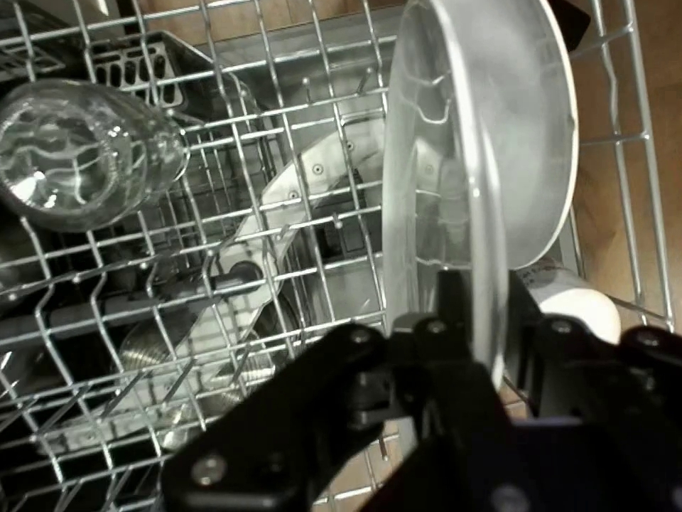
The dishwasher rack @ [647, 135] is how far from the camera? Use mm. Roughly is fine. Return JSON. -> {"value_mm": 282}
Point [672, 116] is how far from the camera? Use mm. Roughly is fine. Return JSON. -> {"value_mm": 998}
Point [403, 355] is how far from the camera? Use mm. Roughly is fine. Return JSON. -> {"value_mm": 123}
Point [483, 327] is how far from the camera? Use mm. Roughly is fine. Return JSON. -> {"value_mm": 143}
